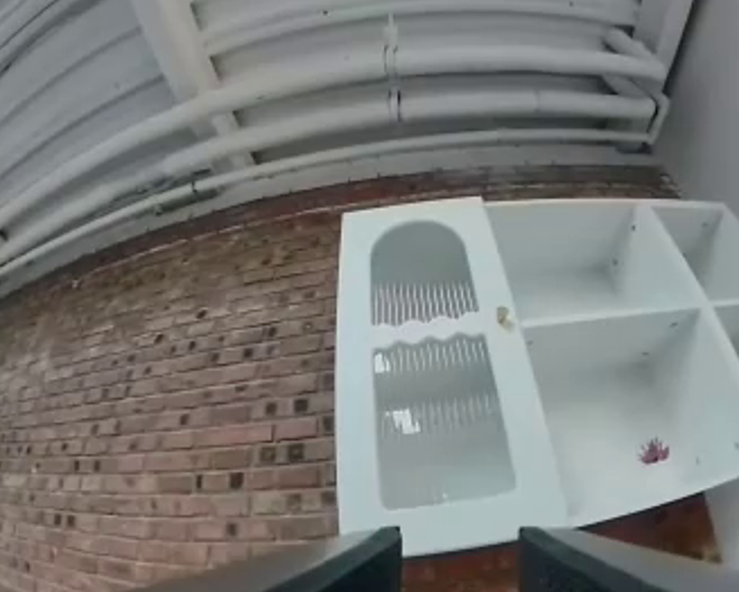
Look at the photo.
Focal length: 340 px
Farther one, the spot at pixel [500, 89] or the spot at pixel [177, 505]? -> spot at pixel [500, 89]
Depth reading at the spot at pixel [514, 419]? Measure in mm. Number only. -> 417
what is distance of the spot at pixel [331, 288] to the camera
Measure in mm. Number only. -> 1090
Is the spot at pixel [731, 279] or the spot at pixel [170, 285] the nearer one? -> spot at pixel [731, 279]
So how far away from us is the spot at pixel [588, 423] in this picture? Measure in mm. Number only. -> 601
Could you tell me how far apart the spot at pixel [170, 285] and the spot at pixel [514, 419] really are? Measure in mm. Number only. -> 1317
